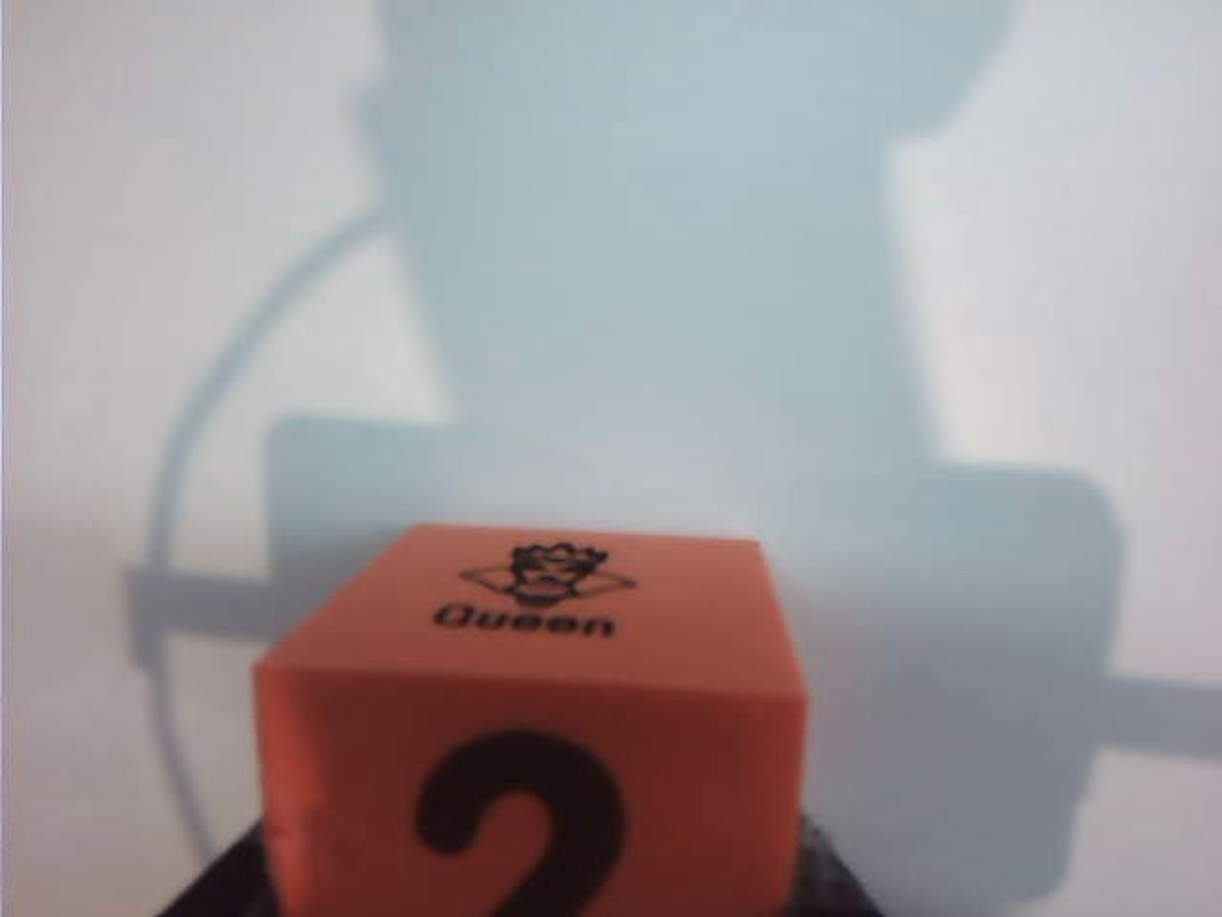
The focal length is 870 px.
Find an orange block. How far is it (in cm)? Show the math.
Position in the image: (541, 725)
Opposite edges: (258, 721), (802, 721)
Apparent span = 802 - 258 = 544 px
Actual span: about 4.8 cm
Distance = focal length * actual span / apparent span = 870 * 4.8 / 544 = 7.7 cm
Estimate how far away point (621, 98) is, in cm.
12.0
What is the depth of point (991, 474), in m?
0.120
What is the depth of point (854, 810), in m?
0.132
